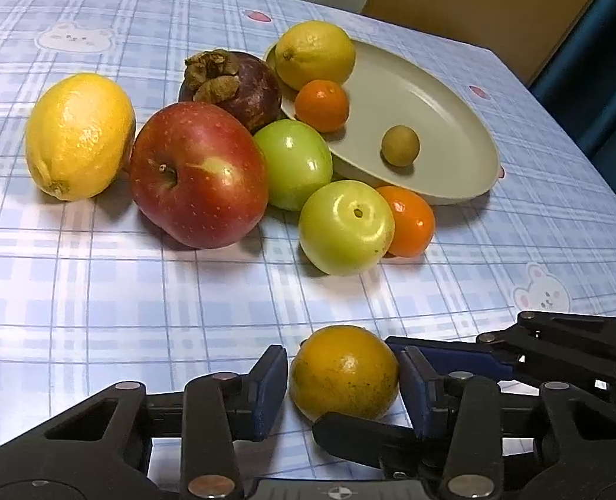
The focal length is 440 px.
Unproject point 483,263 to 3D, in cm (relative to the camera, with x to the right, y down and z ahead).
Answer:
(11.4, 0.9, 27.2)

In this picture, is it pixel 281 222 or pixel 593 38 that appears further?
pixel 593 38

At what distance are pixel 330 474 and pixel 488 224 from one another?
21.7cm

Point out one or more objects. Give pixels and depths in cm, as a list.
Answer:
- beige plate [444,131]: 34.6 cm
- small mandarin [323,106]: 26.9 cm
- small brown fruit [399,144]: 27.9 cm
- yellow-orange citrus fruit [344,373]: 14.3 cm
- mangosteen [231,87]: 20.6 cm
- lemon [315,55]: 27.1 cm

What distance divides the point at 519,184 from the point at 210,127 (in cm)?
29.6

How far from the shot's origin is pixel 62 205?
190mm

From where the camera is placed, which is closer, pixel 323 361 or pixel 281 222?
pixel 323 361

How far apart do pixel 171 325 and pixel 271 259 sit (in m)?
0.062

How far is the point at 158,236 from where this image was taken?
201mm

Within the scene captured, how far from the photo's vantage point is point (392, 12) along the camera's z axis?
24.68 inches

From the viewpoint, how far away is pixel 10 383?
135 millimetres

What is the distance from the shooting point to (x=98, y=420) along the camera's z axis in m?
0.087

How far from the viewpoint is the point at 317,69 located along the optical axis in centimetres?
27.7

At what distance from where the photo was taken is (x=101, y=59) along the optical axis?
0.876 ft

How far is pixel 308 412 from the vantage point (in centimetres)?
15.1

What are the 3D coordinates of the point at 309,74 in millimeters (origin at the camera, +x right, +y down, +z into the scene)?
(0, -117, 278)

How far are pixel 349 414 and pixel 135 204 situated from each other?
141 millimetres

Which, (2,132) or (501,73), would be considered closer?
(2,132)
